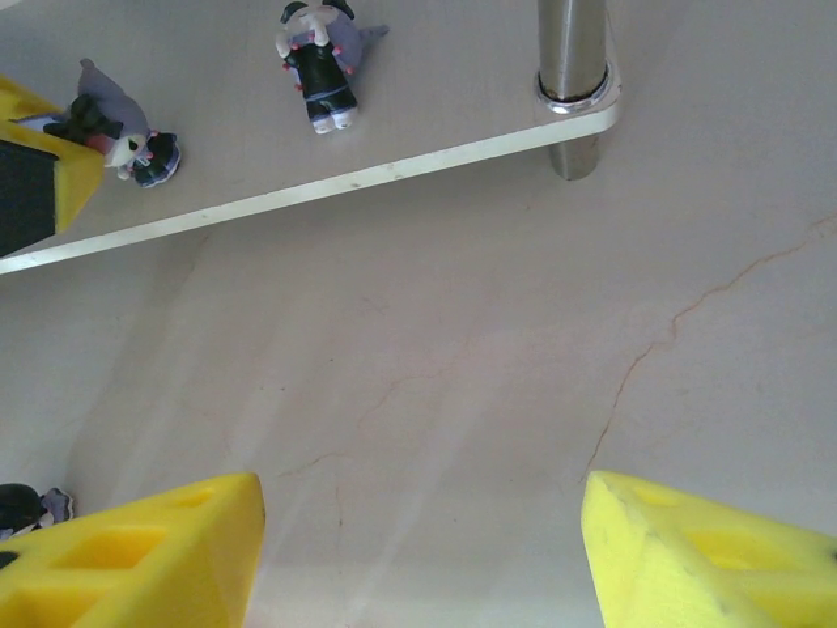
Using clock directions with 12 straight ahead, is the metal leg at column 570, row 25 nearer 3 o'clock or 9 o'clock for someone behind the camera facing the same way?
3 o'clock
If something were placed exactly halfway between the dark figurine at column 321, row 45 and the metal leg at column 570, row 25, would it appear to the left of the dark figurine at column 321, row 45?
no
